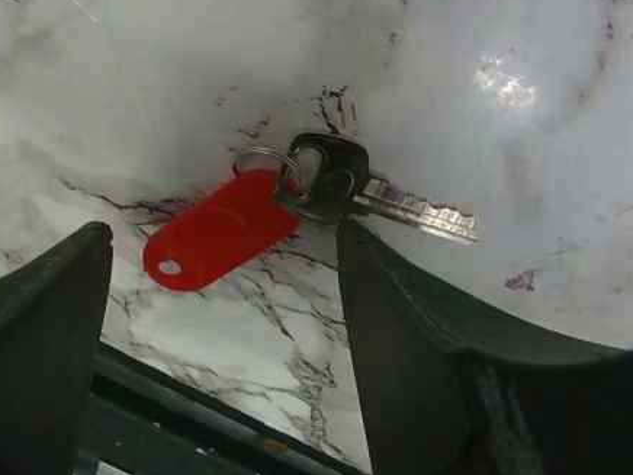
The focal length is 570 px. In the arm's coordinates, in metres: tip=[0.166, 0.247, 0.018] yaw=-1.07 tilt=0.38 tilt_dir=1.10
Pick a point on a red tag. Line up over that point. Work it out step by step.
Red tag: at (238, 221)
Spot straight below the gripper: (221, 233)
Offset right in the picture ≈ 0.004 m
Offset up in the picture ≈ 0.003 m
Picture right, in the arm's axes = (cos(yaw), sin(yaw)) = (cos(-1.07), sin(-1.07)) = (0.480, -0.877)
Picture up, in the arm's axes = (-sin(yaw), cos(yaw)) = (0.877, 0.480)
Move = offset right · picture right + offset up · picture up = 0.004 · (0.480, -0.877) + 0.003 · (0.877, 0.480) = (0.005, -0.002) m
Goal = tip + move = (0.166, 0.247) + (0.005, -0.002) = (0.171, 0.245) m
Distance to move = √(0.005² + (-0.002)²) = 0.005 m
Lined up to begin with (within 0.02 m)? 0.005 < 0.02, so yes
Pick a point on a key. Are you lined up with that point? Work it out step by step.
Key: at (346, 188)
Spot straight below the gripper: (221, 233)
Offset right in the picture ≈ 0.030 m
Offset up in the picture ≈ 0.015 m
Picture right, in the arm's axes = (cos(yaw), sin(yaw)) = (cos(-1.07), sin(-1.07)) = (0.480, -0.877)
Picture up, in the arm's axes = (-sin(yaw), cos(yaw)) = (0.877, 0.480)
Move = offset right · picture right + offset up · picture up = 0.030 · (0.480, -0.877) + 0.015 · (0.877, 0.480) = (0.028, -0.019) m
Goal = tip + move = (0.166, 0.247) + (0.028, -0.019) = (0.194, 0.228) m
Distance to move = √(0.028² + (-0.019)²) = 0.034 m
Lined up (within 0.02 m)? 0.034 ≥ 0.02, so no
